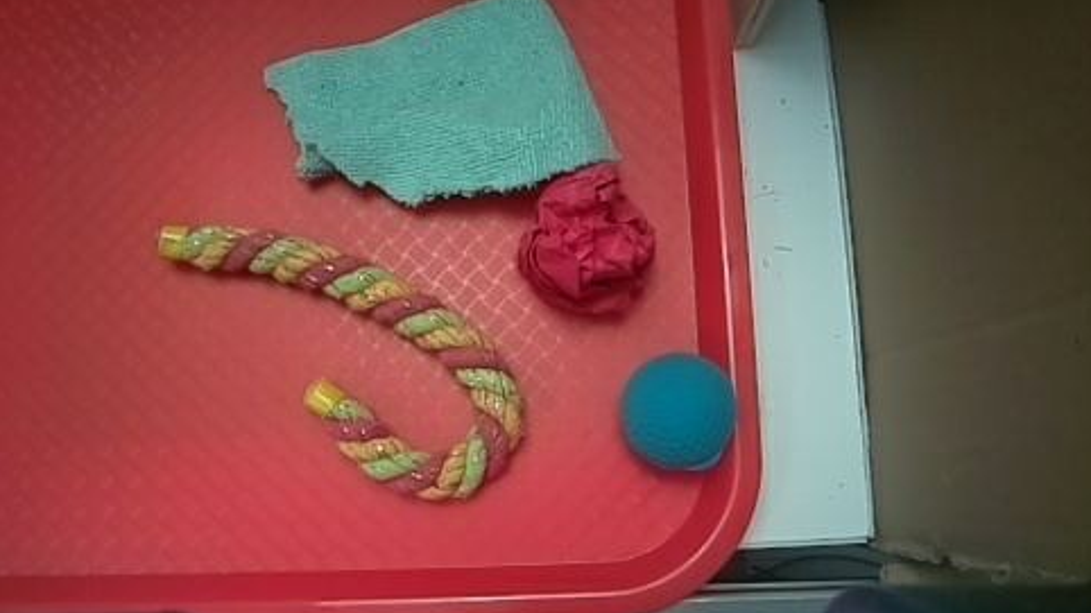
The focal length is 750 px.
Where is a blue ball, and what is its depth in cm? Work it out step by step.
Position in the image: (682, 410)
Opposite edges: (679, 354), (679, 471)
Size in pixels = 471 - 354 = 117 px
Actual size ≈ 4.4 cm
Distance = focal length × actual size / size in pixels = 750 × 4.4 / 117 = 28.2 cm
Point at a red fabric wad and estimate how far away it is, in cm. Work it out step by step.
Position in the image: (589, 240)
Opposite edges: (548, 186), (622, 311)
Size in pixels = √((622 - 548)² + (311 - 186)²) = 145 px
Actual size ≈ 5.5 cm
Distance = focal length × actual size / size in pixels = 750 × 5.5 / 145 = 28.4 cm
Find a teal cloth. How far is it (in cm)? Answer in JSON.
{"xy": [449, 96], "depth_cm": 30.3}
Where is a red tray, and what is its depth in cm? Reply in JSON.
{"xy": [21, 290], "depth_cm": 30.8}
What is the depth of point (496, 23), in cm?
30.5
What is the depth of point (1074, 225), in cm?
18.0
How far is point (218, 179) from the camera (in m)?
0.310
